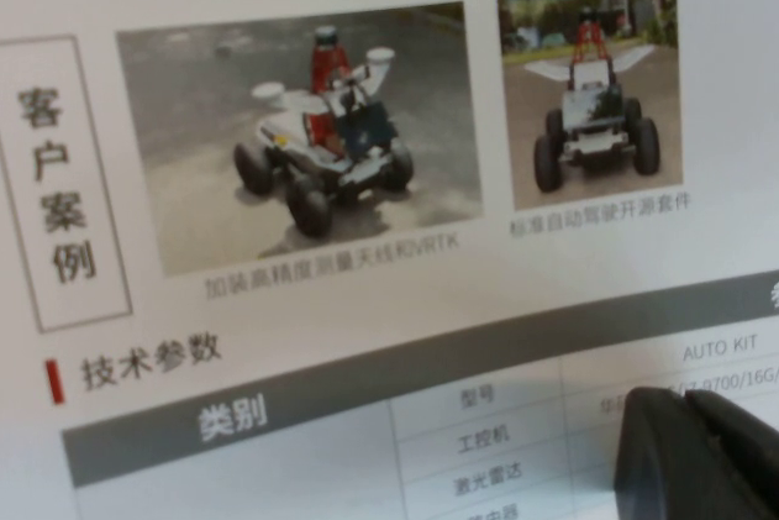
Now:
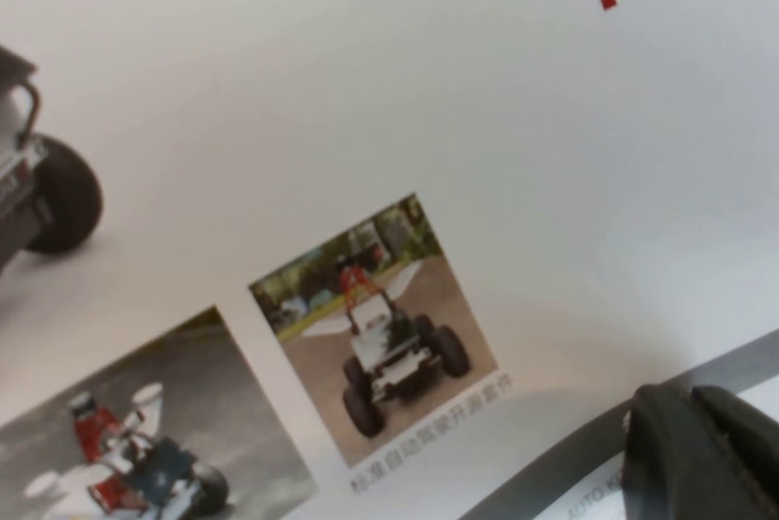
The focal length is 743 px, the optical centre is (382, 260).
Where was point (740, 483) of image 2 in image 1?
on the gripper
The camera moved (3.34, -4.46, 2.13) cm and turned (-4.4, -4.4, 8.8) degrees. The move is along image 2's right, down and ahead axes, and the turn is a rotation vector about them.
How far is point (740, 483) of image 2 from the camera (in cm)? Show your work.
Same point in image 1: it moves with the camera, so can't triangulate
Estimated depth ≈ 8.4 cm
